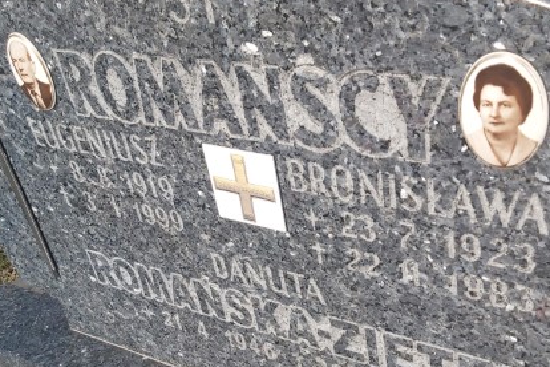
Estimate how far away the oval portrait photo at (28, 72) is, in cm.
117.8
